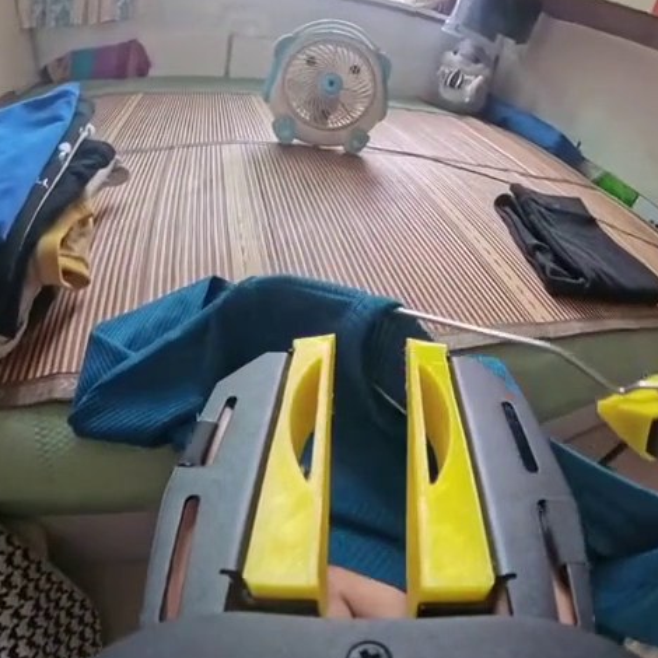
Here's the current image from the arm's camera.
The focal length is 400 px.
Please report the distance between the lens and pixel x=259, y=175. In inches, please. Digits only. 30.7
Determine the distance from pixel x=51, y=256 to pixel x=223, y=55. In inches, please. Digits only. 67.0
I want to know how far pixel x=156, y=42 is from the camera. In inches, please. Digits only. 56.5
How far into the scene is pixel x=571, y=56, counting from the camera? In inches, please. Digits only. 56.7
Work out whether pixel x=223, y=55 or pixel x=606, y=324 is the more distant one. pixel x=223, y=55
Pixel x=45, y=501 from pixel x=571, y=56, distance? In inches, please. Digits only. 94.4
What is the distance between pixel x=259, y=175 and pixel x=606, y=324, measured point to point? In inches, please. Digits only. 28.8
